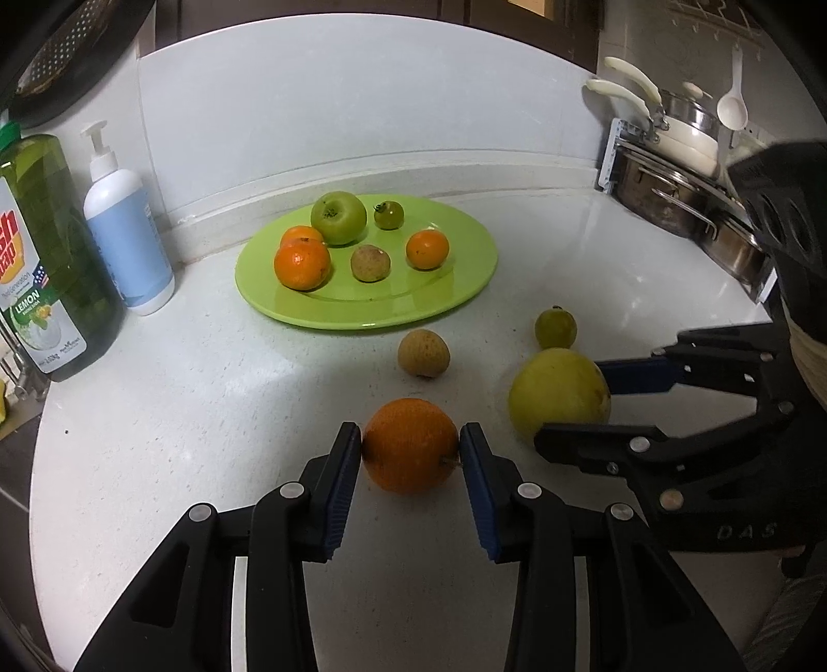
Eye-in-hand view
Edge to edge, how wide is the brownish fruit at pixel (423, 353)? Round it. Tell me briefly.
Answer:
That'd be about 3 cm.
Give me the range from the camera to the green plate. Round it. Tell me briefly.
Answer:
Estimated at 21 cm.
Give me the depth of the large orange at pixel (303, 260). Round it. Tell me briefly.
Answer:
20 cm or so.
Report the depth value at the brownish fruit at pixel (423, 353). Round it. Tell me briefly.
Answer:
That's 17 cm.
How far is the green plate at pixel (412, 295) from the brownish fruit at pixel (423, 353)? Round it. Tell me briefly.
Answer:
Best guess: 6 cm.
